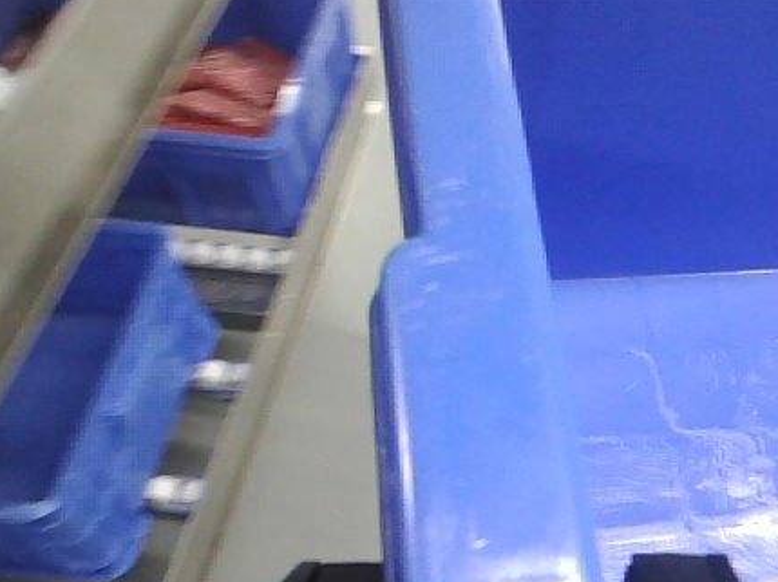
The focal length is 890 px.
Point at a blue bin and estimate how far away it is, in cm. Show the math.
Pixel: (56, 525)
Edge pixels: (14, 575), (184, 274)
Size in the image = √((184 - 14)² + (575 - 274)²) = 346 px
Physical size ≈ 32.8 cm
Depth = focal length · physical size / size in the image = 890 · 32.8 / 346 = 84.4 cm
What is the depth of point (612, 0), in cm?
23.5
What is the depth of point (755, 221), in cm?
31.0
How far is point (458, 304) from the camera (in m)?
0.092
